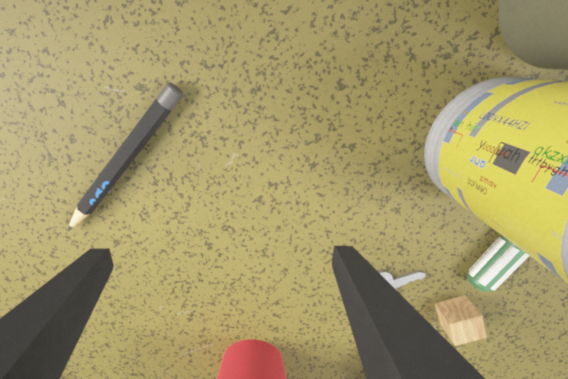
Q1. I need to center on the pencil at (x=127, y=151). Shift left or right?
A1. Left.

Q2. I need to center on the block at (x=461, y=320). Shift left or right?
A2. Right.

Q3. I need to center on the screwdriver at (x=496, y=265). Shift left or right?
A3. Right.

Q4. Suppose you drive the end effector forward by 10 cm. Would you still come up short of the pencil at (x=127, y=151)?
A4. No.

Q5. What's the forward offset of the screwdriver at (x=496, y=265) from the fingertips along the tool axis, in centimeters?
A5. 5.2 cm.

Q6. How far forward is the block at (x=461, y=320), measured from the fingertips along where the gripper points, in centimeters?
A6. 4.5 cm.

